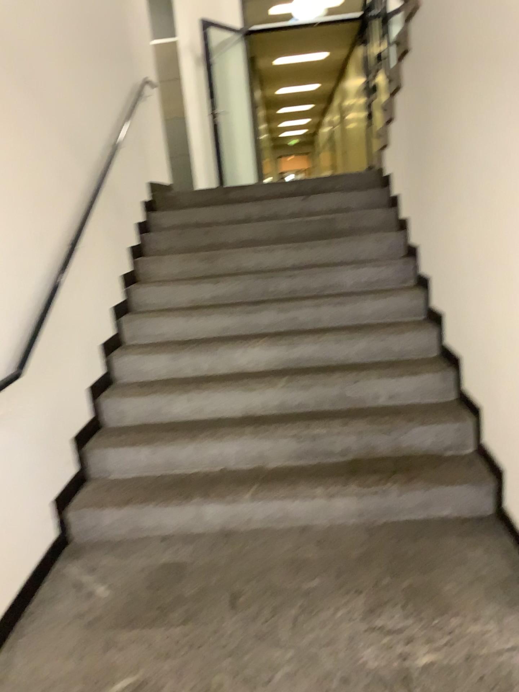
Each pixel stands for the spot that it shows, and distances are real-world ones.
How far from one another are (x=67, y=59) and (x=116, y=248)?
1.16 meters

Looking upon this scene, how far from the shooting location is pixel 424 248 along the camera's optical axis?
337cm

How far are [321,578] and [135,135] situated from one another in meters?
3.65

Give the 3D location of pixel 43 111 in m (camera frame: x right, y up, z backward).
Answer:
(-1.03, 1.09, -2.75)

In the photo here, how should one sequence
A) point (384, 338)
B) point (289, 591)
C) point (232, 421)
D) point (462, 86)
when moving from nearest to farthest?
point (289, 591) < point (462, 86) < point (232, 421) < point (384, 338)

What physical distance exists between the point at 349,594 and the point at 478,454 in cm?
103

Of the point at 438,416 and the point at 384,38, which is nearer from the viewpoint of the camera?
the point at 438,416

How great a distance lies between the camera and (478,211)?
233 cm

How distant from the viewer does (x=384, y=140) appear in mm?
4312

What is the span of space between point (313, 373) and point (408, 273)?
40.0 inches

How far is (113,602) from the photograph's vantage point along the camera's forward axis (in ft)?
7.11

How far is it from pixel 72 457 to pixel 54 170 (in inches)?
55.7

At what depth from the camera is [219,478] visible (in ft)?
9.00

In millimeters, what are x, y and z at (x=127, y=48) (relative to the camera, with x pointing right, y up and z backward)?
(-1051, 2320, -4578)

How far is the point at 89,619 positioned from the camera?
209cm

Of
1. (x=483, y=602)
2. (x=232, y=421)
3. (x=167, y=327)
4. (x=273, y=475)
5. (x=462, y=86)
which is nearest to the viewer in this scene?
(x=483, y=602)

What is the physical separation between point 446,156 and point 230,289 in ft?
5.44

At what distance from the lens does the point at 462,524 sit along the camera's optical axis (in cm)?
246

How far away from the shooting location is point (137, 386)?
3236 mm

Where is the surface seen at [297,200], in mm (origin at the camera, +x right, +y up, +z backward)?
(323, 1145, -4734)

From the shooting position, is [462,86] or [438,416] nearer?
[462,86]

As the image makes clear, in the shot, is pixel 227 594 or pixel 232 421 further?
pixel 232 421

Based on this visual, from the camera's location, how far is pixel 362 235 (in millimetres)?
4168
